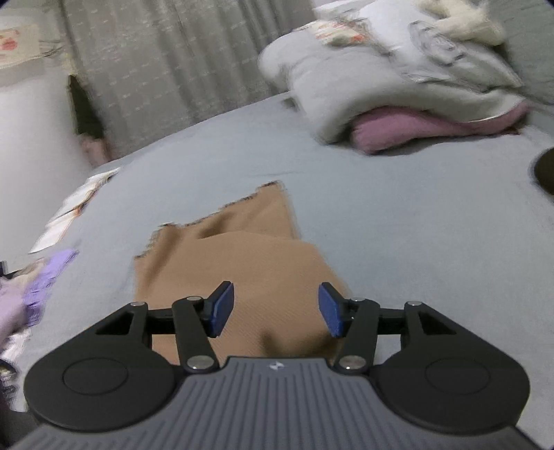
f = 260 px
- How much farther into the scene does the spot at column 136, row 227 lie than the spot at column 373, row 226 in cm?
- 21.8 cm.
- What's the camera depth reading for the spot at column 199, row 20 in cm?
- 161.1 cm.
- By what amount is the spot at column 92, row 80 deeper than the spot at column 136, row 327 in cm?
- 166.4 cm.
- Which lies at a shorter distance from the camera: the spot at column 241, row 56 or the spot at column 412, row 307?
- The spot at column 412, row 307.
